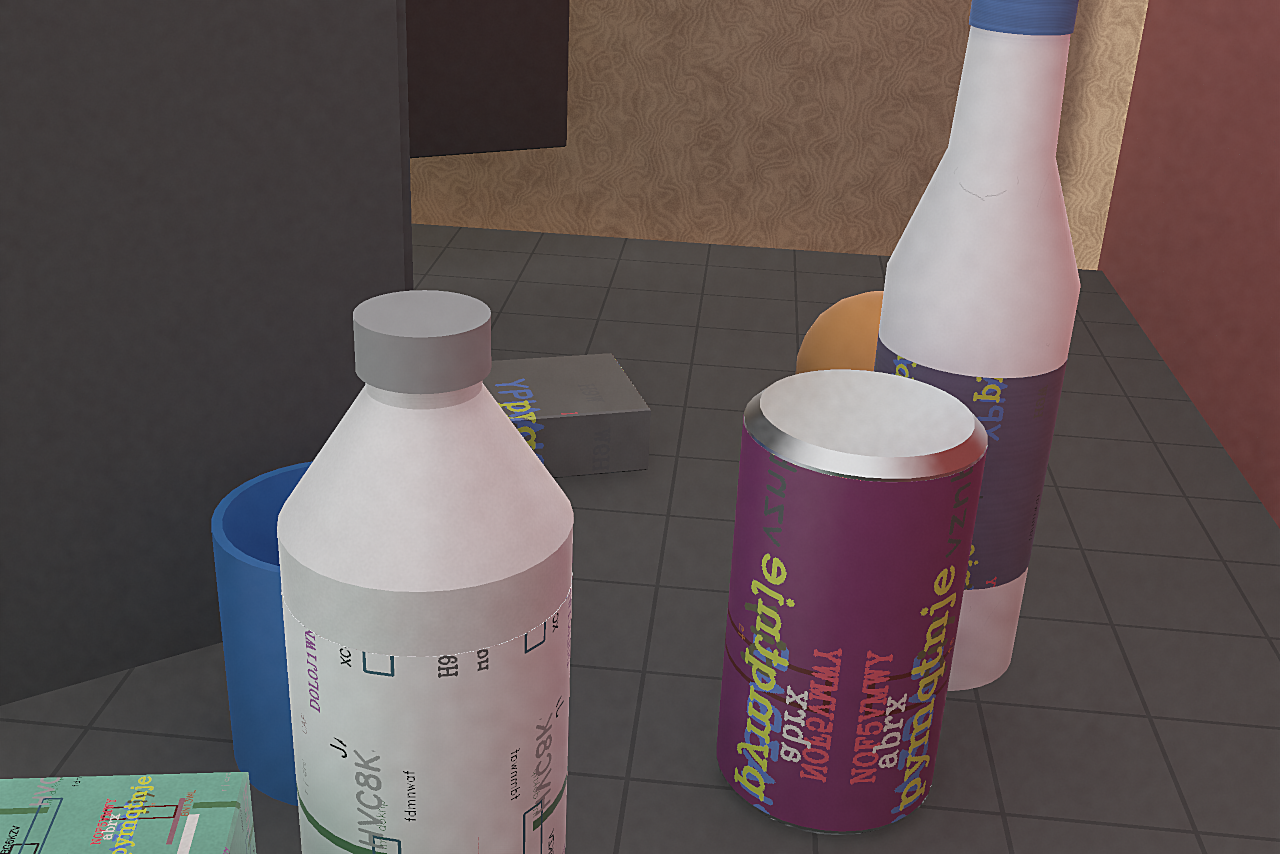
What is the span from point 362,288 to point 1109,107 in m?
0.621

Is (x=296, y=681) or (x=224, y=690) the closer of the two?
(x=296, y=681)

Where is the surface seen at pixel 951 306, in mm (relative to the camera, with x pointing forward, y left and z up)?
(411, -93, 36)

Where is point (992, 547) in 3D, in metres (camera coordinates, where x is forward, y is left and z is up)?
(0.442, -0.114, -0.039)

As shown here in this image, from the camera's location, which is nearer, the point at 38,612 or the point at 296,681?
the point at 296,681

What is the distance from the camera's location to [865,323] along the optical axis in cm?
59.3

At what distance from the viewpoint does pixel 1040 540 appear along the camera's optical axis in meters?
0.563

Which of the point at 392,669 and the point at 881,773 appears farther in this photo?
the point at 881,773

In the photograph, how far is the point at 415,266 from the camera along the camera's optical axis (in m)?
0.849

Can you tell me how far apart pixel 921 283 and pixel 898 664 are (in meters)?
0.118

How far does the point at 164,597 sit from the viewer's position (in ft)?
1.487

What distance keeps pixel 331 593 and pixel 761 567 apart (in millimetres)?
124

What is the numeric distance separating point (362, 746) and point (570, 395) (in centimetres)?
30.6

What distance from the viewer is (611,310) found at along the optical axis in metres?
0.792

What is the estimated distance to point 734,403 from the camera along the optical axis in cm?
67.7

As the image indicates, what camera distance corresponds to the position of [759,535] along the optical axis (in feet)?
1.209

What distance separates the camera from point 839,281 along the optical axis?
85.7cm
